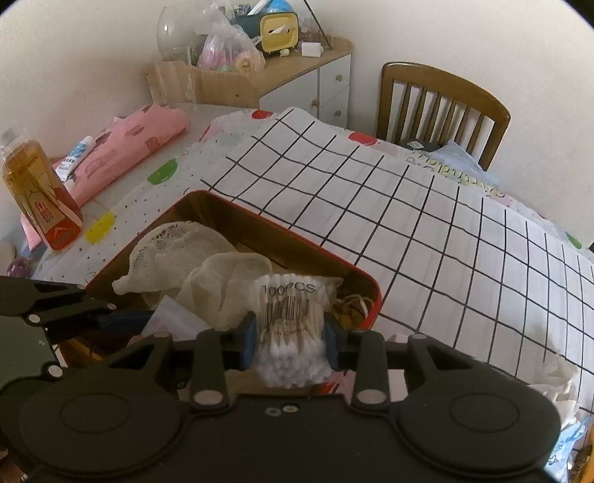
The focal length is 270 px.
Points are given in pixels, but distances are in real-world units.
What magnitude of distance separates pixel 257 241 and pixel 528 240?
0.339 metres

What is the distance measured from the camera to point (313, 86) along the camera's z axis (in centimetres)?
65.5

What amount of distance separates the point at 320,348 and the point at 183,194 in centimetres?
28.1

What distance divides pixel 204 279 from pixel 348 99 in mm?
991

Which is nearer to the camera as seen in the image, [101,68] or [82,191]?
[82,191]

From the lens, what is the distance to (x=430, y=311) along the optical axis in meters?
0.221

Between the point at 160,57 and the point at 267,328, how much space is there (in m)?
0.667

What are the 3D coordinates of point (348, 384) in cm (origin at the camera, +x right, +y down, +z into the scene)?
(4.1, 9.2, 17.7)

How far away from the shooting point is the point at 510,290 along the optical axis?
224 millimetres

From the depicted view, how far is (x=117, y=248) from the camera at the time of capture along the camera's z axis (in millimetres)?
280

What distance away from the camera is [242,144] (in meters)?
0.350

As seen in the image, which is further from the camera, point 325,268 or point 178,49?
point 178,49

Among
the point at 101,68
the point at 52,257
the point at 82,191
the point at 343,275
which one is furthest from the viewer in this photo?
the point at 101,68

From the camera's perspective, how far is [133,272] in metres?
0.177

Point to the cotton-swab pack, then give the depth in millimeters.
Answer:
(290,320), 135 millimeters

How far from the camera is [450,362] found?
0.070m

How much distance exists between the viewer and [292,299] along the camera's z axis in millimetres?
144

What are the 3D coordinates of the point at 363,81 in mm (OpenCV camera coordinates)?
(273, -646, 873)
